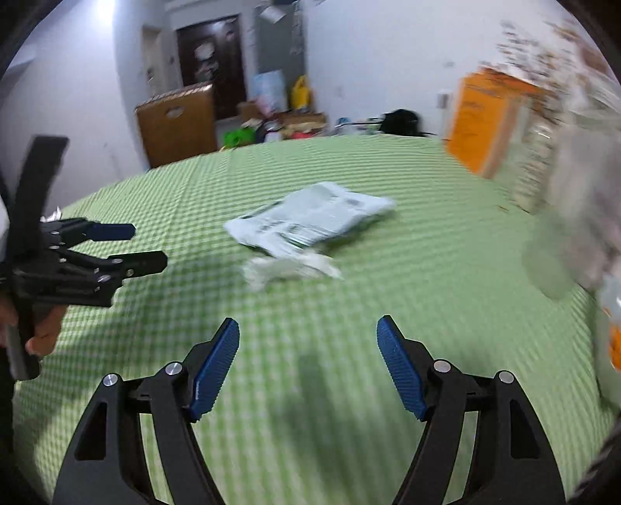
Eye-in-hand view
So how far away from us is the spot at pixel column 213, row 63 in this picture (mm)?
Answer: 2953 mm.
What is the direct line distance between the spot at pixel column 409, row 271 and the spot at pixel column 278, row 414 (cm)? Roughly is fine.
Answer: 18 cm.
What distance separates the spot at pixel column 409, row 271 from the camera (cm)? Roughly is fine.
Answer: 23 cm.
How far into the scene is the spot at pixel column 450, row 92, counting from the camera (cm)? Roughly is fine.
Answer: 41 cm.
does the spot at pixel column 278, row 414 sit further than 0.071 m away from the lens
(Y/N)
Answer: Y.
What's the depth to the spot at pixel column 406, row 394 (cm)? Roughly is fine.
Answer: 7 cm.
